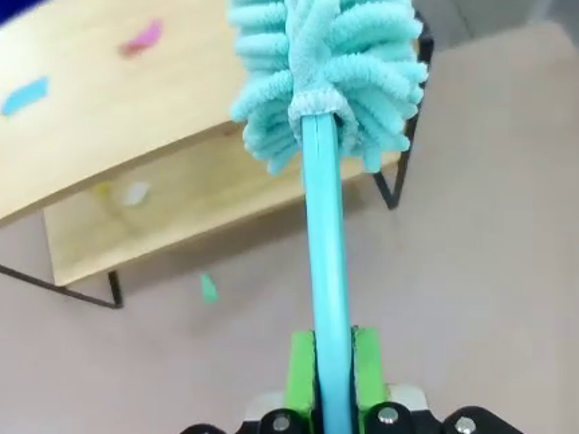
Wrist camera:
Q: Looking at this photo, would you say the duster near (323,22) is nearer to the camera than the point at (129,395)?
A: yes
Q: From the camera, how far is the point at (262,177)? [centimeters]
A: 49.8
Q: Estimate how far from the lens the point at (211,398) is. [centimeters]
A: 59.2
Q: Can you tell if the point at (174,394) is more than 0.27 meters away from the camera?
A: yes
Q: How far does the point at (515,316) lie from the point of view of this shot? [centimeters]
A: 57.5
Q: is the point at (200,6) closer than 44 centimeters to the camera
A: yes
